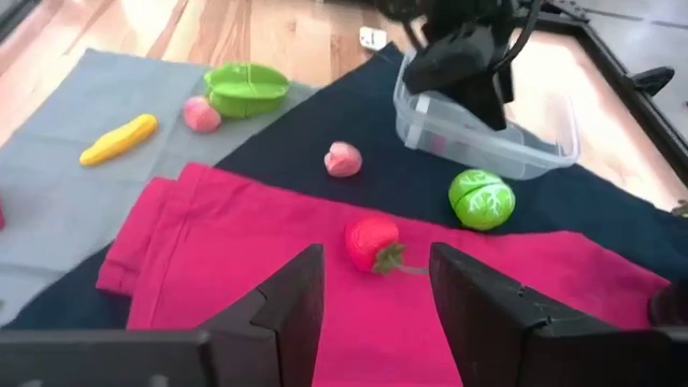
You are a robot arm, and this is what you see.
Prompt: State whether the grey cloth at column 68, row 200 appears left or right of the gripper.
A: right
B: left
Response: B

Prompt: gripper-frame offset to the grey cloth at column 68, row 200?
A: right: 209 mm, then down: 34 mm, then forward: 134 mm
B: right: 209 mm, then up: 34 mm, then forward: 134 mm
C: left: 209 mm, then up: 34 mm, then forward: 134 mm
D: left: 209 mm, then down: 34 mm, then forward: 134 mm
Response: D

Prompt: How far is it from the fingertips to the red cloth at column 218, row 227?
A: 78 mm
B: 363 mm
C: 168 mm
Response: C

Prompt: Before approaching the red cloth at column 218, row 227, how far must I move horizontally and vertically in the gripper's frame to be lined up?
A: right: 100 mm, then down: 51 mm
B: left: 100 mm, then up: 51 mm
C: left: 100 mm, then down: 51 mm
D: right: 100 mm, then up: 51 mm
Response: C

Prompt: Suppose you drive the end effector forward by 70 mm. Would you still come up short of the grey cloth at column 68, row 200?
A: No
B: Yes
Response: B

